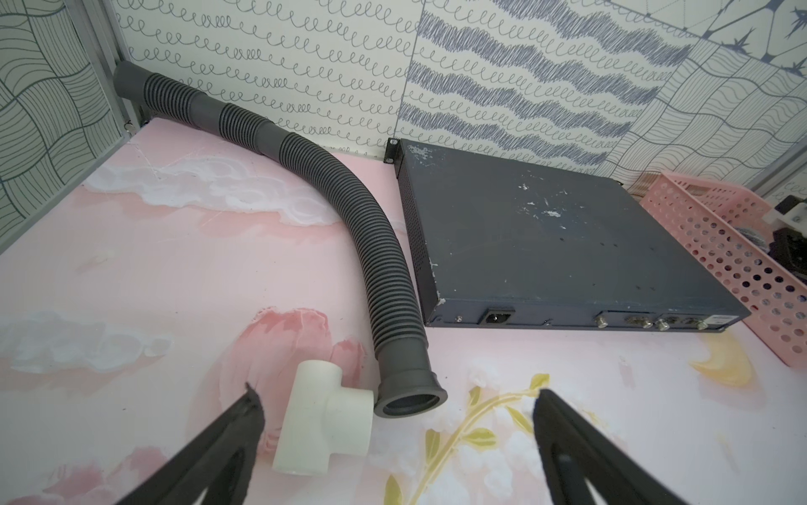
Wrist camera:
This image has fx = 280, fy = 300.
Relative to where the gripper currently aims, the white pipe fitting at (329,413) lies 47 millimetres to the left and 91 millimetres down.
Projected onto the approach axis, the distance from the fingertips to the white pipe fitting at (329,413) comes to 60 millimetres.
